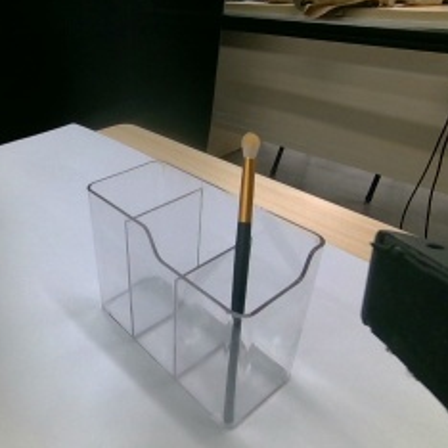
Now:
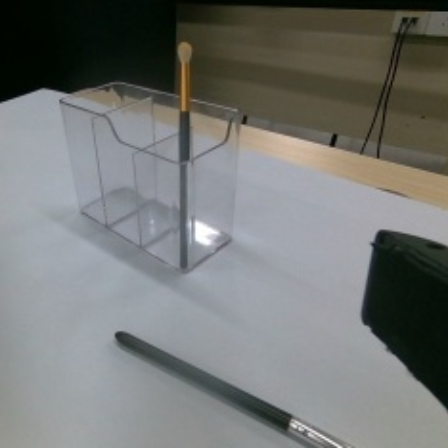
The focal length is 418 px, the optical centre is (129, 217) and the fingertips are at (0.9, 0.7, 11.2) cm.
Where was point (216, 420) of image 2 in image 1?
out of view
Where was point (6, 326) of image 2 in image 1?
out of view
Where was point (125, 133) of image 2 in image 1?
[165, 247]
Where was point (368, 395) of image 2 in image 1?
out of view
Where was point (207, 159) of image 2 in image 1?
[274, 305]
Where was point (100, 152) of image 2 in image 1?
[132, 252]
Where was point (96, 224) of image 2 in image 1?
[120, 331]
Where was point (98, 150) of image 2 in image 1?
[130, 250]
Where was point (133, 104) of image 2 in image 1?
[176, 201]
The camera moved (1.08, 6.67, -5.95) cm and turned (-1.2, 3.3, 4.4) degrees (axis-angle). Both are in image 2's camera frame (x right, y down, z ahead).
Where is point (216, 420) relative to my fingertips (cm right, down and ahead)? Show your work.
Same point in image 1: out of view, so can't triangulate
Depth ≈ 19.8 cm
Right of the camera = (x - centre x) × depth / focal length = (216 - 129) × 19.8 / 418 = 4.1 cm
Down from the camera = (y - centre y) × depth / focal length = (420 - 217) × 19.8 / 418 = 9.6 cm
Offset = (right, down, depth) - fingertips = (4.1, 9.6, 19.8) - (0.9, 0.7, 11.2) = (3.2, 8.9, 8.6) cm
Between the fingers? no
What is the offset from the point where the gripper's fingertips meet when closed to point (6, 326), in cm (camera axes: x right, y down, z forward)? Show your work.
Same point in image 1: out of view, so can't triangulate
Depth ≈ 26.1 cm
Right of the camera = (x - centre x) × depth / focal length = (6 - 129) × 26.1 / 418 = -7.7 cm
Down from the camera = (y - centre y) × depth / focal length = (326 - 217) × 26.1 / 418 = 6.8 cm
Offset = (right, down, depth) - fingertips = (-7.7, 6.8, 26.1) - (0.9, 0.7, 11.2) = (-8.6, 6.1, 14.9) cm
Between the fingers? no
